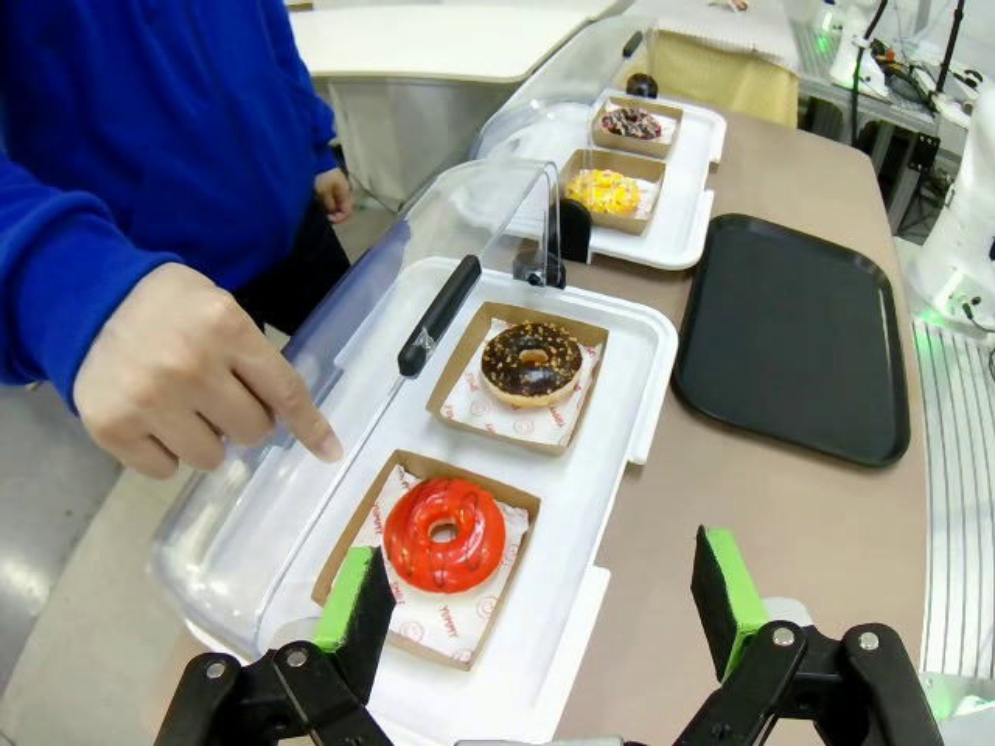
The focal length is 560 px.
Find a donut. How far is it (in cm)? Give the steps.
Position in the image: (454, 566)
Edge pixels: (384, 536), (504, 536)
Apparent size = 504 - 384 = 120 px
True size: about 9.0 cm
Distance = focal length * true size / apparent size = 560 * 9.0 / 120 = 42.0 cm
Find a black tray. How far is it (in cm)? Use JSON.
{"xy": [789, 356], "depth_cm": 54.7}
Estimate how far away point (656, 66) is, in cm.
134.1
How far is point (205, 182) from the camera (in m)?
0.55
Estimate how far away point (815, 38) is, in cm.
156.7
